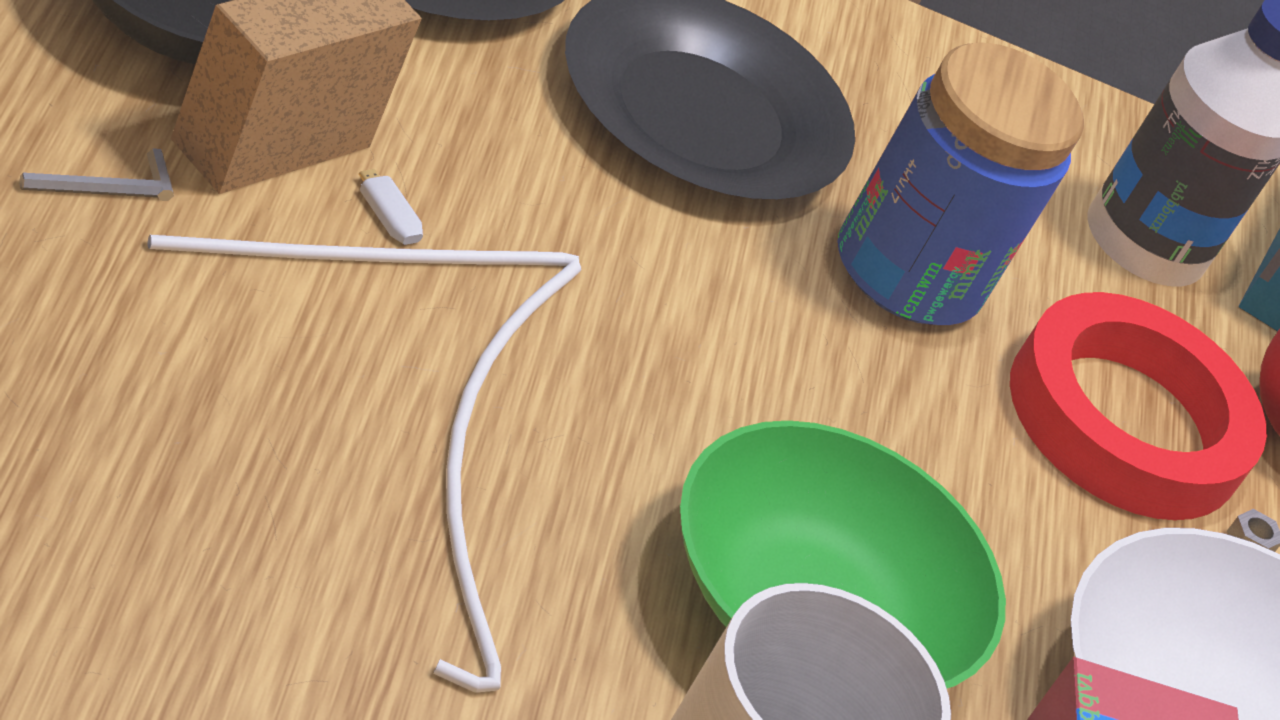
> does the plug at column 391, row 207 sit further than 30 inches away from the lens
yes
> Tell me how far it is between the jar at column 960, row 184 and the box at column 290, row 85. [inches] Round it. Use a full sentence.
The distance of the jar at column 960, row 184 from the box at column 290, row 85 is about 11 inches.
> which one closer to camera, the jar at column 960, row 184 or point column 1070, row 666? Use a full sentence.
Between the jar at column 960, row 184 and point column 1070, row 666, the one more in the foreground is point column 1070, row 666.
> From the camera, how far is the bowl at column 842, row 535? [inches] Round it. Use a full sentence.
The bowl at column 842, row 535 appears at a camera distance of 45 inches.
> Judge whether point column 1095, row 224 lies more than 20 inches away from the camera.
yes
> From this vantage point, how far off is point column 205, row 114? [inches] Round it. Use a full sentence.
Point column 205, row 114 sits 45 inches from the camera.
